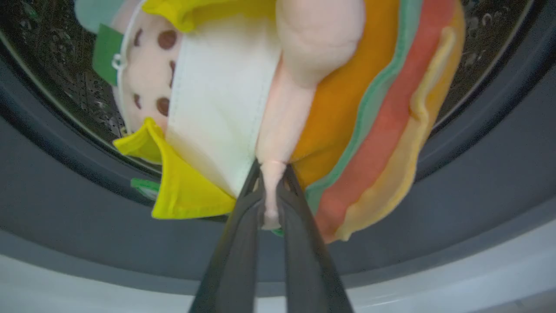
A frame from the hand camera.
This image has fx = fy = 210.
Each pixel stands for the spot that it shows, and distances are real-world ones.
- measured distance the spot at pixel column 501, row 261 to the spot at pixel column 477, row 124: 0.11 metres
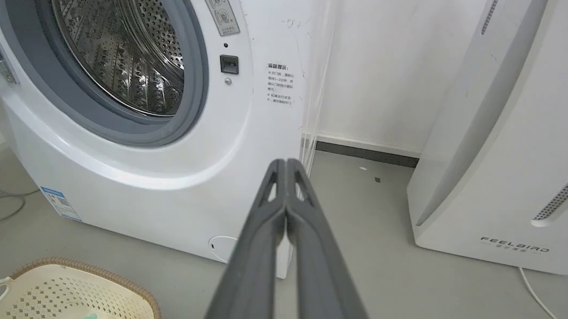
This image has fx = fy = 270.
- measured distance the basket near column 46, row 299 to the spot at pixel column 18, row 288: 0.07 metres
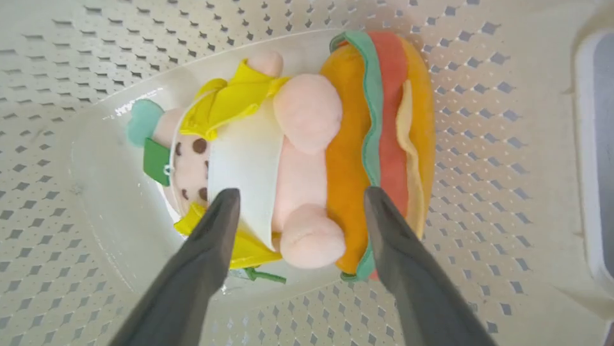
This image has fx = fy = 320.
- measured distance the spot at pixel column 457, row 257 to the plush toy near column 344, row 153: 0.11 metres
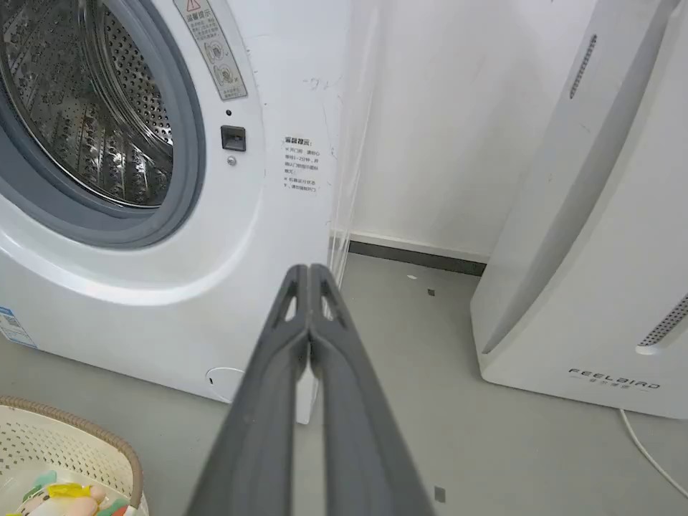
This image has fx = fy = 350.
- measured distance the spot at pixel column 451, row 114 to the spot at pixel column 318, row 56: 0.57 metres
